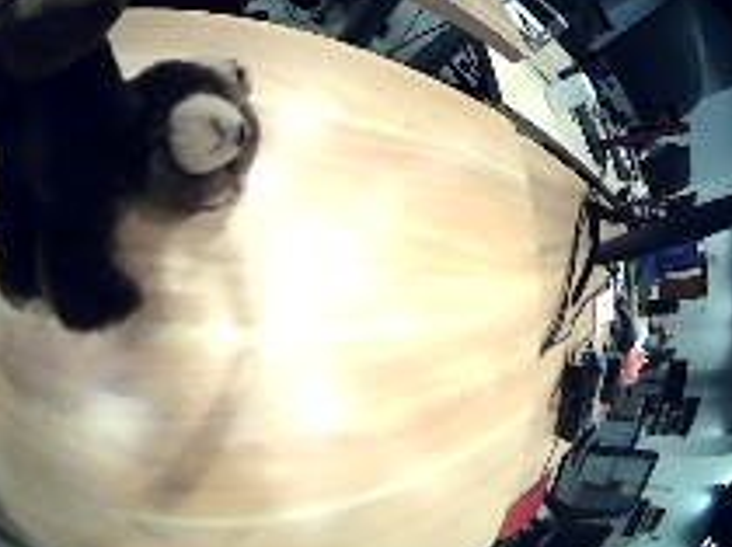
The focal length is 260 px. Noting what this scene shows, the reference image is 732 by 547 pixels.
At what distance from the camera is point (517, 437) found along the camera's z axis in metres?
0.315

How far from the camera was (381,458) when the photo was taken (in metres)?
0.211

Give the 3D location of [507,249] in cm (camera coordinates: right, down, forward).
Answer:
(17.2, -2.4, 29.8)

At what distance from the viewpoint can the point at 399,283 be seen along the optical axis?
22.1 centimetres

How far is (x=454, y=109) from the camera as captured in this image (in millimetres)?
267

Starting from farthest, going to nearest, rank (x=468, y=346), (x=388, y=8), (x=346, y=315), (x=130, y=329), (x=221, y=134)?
(x=388, y=8) > (x=468, y=346) > (x=346, y=315) > (x=130, y=329) > (x=221, y=134)

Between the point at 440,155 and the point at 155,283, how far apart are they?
0.276 m

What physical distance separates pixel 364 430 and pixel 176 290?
0.579 ft

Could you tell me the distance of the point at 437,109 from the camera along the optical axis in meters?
0.253

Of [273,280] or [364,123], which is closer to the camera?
[273,280]

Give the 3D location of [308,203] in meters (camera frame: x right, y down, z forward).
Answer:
(-0.042, -0.050, 0.184)

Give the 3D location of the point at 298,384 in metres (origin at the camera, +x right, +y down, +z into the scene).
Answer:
(-0.047, 0.081, 0.180)

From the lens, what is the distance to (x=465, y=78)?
3.658 feet

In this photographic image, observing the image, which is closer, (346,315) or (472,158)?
(346,315)

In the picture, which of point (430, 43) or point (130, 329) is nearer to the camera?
point (130, 329)

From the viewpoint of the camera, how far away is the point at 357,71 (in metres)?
0.205

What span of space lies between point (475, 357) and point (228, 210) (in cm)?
26.7

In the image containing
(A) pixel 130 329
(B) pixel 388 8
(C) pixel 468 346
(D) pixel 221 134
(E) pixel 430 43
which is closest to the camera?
(D) pixel 221 134

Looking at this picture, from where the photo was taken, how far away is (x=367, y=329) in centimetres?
20.6

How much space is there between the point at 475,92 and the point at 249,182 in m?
1.521

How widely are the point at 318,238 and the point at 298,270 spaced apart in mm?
28

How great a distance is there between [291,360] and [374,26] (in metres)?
0.788

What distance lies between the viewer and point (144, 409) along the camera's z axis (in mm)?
129
